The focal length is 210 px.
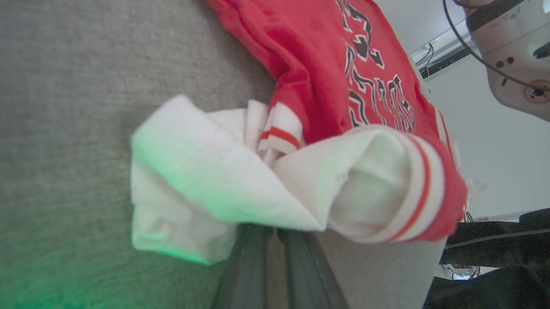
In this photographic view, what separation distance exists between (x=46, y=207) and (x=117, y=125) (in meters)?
0.029

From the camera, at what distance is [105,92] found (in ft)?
0.220

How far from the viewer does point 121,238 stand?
6.1 cm

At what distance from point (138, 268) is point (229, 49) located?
9.4 cm

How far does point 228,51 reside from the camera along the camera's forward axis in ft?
0.328

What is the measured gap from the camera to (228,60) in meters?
0.099

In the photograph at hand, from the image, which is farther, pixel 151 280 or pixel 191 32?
pixel 191 32

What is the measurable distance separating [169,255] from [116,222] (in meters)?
0.019

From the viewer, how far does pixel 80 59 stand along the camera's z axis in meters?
0.065

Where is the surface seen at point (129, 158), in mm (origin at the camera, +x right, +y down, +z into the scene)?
(-45, 3, 66)

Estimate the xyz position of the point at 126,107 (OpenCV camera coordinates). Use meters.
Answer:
(-0.049, -0.014, 0.069)

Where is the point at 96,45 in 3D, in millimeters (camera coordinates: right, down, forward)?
(-60, -35, 69)

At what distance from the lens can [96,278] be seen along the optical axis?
0.185 ft

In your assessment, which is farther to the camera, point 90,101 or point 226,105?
point 226,105

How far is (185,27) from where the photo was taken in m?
0.088

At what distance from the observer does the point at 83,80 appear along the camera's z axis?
0.211ft

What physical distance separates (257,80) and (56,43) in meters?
0.076

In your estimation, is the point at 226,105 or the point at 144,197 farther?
the point at 226,105

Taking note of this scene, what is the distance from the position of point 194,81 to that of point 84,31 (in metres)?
0.038

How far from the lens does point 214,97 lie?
9.0cm
